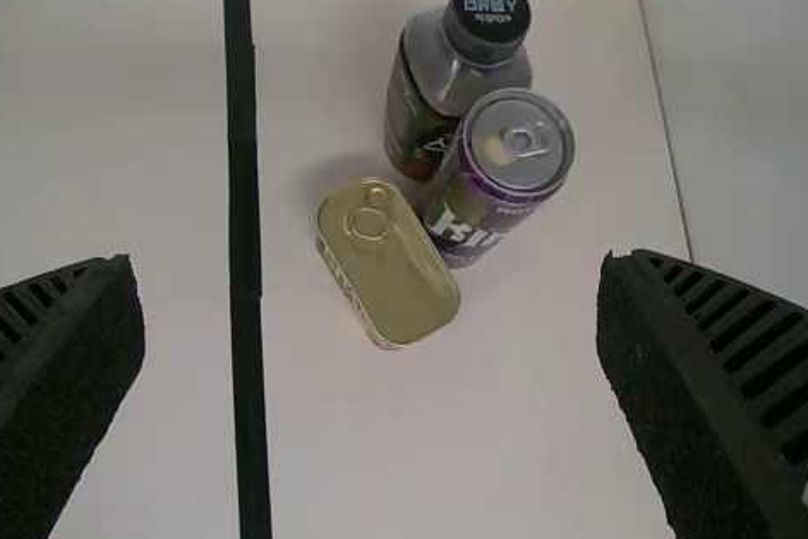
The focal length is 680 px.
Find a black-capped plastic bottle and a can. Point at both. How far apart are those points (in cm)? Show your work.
Black-capped plastic bottle: at (460, 50), depth ≈ 32.8 cm
Can: at (510, 160), depth ≈ 31.6 cm
Difference in the image plane ≈ 5.9 cm
Depth difference = 32.8 - 31.6 = 1.2 cm
Straight-line distance = √(difference in the image plane² + depth difference²) = √(5.9² + 1.2²) = 6.0 cm
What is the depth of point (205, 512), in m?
0.386
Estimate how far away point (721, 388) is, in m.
0.079
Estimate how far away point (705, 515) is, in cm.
7.5
